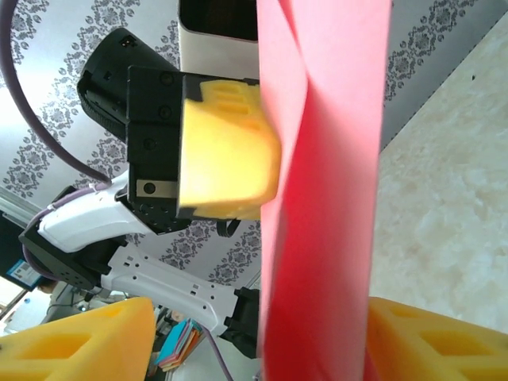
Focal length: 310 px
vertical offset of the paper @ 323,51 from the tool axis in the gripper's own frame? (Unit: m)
Up 0.071 metres
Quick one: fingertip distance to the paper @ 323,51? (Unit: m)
Around 0.073 metres
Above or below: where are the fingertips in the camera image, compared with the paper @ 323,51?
Below
